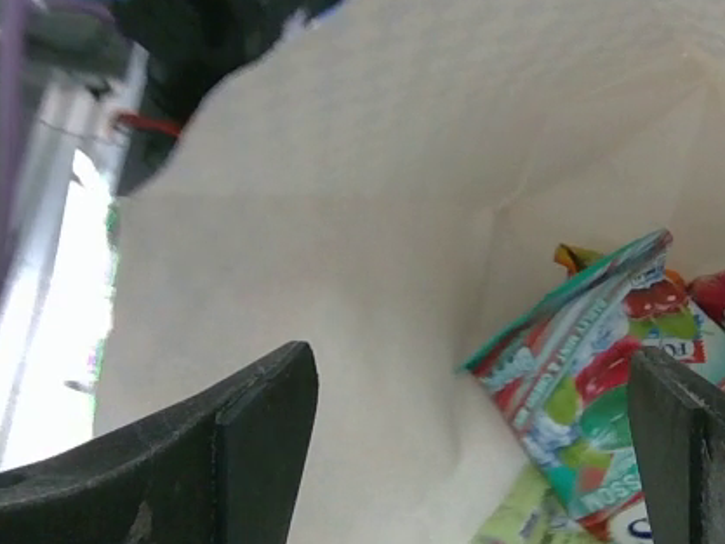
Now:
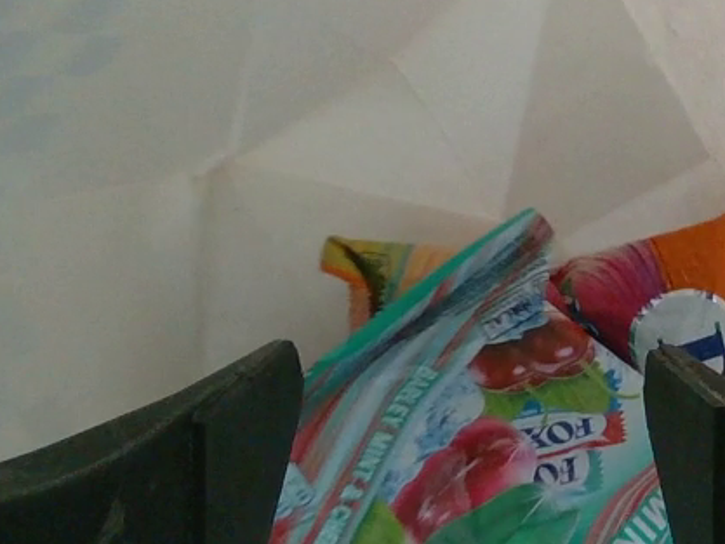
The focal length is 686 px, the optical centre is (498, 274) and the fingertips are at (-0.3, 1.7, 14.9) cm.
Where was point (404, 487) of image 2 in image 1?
[582, 370]
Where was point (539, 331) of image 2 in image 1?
[659, 284]
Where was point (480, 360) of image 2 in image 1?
[628, 298]
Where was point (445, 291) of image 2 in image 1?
[615, 264]
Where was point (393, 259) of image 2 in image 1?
[593, 258]
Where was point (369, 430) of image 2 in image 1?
[568, 332]
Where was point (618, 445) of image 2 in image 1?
[700, 364]
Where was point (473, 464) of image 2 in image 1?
[620, 361]
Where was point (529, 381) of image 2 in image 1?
[652, 314]
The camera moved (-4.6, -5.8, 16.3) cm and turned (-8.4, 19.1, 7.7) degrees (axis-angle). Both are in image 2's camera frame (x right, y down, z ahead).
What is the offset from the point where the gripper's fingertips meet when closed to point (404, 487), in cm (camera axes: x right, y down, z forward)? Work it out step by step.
Same point in image 1: (582, 370)
Lens distortion: small
Without the rotation = (582, 370) rotated by (8.4, -19.1, -7.7) degrees = (357, 272)
Parallax in y = 272 - 487 = -215 px
Pixels from centre = 272 - 274 = -2 px
Depth = (focal length * move down - pixels from centre * move ahead) / parallax = (686 * (-5.8) - (-2) * 16.3) / (-215) = (-3978.8 - (-32.6)) / (-215) = -3946.2 / (-215) = 18.4 cm
Right of the camera = (x - centre x) * depth / focal length = (404 - 498) * 18.4 / 686 = -2.5 cm
Down from the camera = (y - centre y) * depth / focal length = (487 - 274) * 18.4 / 686 = 5.7 cm
From the fingertips = (right, down, depth) - fingertips = (-2.5, 5.7, 18.4) - (-0.3, 1.7, 14.9) = (-2.2, 4.0, 3.5) cm
Between the fingers? no
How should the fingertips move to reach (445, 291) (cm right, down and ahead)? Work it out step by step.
Same point in image 1: (615, 264)
Lens distortion: small
Without the rotation = (615, 264) rotated by (8.4, -19.1, -7.7) degrees = (375, 162)
Parallax in y = 162 - 291 = -129 px
Pixels from centre = 162 - 274 = -112 px
Depth = (focal length * move down - pixels from centre * move ahead) / parallax = (686 * (-5.8) - (-112) * 16.3) / (-129) = (-3978.8 - (-1825.6)) / (-129) = -2153.2 / (-129) = 16.7 cm
Right of the camera = (x - centre x) * depth / focal length = (445 - 498) * 16.7 / 686 = -1.3 cm
Down from the camera = (y - centre y) * depth / focal length = (291 - 274) * 16.7 / 686 = 0.4 cm
From the fingertips = (right, down, depth) - fingertips = (-1.3, 0.4, 16.7) - (-0.3, 1.7, 14.9) = (-1.0, -1.3, 1.8) cm
Between the fingers? no
